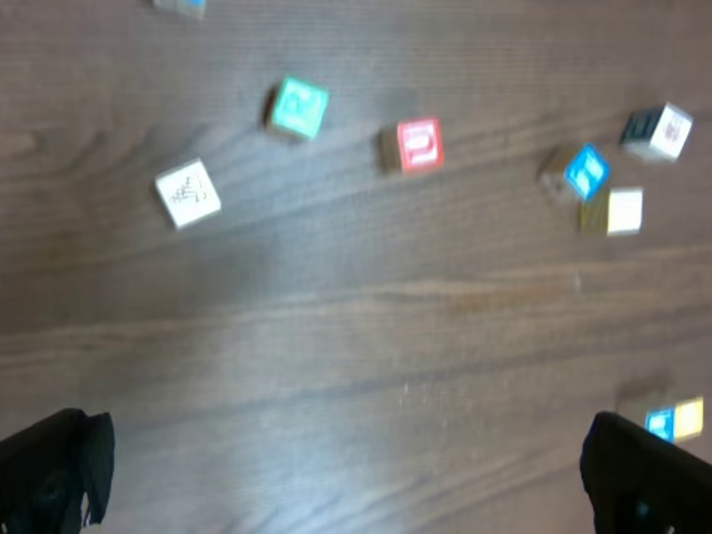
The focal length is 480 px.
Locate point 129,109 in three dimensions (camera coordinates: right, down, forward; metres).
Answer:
(-0.141, -0.099, 0.292)

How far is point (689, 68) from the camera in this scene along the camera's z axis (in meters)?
0.42

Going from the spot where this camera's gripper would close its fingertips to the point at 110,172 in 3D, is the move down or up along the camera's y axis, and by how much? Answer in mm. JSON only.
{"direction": "up", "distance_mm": 93}

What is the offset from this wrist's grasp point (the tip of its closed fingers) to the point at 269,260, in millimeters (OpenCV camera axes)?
(-54, -39, 237)

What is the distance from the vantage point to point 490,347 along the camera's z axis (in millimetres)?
398

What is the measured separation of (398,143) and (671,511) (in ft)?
0.90

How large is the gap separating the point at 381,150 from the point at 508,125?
0.10 m

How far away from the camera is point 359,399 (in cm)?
36.9

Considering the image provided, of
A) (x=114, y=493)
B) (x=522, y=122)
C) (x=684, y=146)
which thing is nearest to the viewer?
(x=114, y=493)

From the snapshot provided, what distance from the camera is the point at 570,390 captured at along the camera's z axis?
430mm

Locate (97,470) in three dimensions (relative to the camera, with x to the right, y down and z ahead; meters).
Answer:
(-0.051, 0.040, 0.092)

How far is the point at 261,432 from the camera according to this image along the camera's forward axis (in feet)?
1.14

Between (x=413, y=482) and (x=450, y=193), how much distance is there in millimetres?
234

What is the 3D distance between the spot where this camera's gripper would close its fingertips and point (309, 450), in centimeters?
28.8

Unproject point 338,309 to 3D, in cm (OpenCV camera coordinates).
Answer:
(-1.3, 3.1, 35.3)

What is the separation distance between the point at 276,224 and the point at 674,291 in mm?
366

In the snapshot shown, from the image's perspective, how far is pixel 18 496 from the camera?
0.228ft

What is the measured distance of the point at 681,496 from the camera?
0.234 ft

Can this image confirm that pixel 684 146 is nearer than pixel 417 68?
No

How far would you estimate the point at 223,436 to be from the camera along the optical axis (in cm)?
34.0

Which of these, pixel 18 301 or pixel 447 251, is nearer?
pixel 18 301

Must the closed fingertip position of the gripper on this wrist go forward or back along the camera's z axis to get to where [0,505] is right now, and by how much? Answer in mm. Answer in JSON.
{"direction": "back", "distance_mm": 29}

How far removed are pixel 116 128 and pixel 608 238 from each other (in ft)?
1.28

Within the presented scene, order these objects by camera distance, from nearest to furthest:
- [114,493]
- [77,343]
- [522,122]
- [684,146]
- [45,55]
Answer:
[45,55] < [77,343] < [114,493] < [522,122] < [684,146]

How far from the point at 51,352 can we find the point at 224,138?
0.18 m

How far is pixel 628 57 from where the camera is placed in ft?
1.31

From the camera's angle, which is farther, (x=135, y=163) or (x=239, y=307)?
(x=239, y=307)
